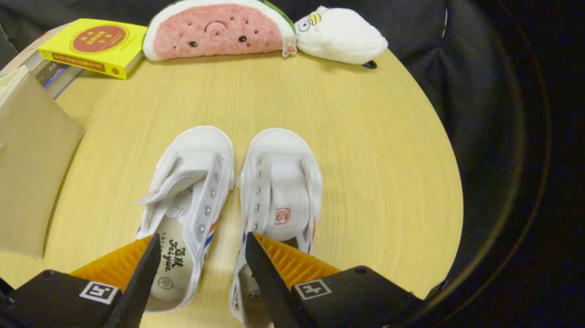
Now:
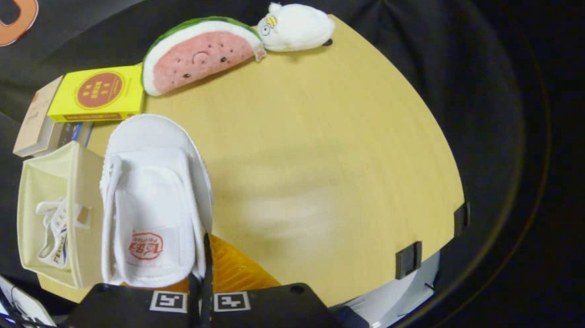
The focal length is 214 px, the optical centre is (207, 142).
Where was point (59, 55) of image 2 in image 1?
[85, 3]
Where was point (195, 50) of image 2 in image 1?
[213, 18]
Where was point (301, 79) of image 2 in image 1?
[327, 88]
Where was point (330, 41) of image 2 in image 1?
[374, 65]
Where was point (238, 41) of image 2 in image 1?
[268, 24]
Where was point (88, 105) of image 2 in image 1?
[79, 49]
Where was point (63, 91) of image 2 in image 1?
[65, 31]
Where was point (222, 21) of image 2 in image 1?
[257, 0]
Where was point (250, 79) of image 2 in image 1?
[266, 71]
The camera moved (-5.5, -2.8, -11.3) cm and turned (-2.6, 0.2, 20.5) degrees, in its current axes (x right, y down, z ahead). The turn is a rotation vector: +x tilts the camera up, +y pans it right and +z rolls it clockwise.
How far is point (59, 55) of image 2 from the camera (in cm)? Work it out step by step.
Match in image 1: (85, 3)
Lens distortion: too large to triangulate
Estimated depth ≈ 59.0 cm
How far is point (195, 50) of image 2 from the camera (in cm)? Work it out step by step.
Match in image 1: (213, 18)
Lens distortion: too large to triangulate
Estimated depth ≈ 41.8 cm
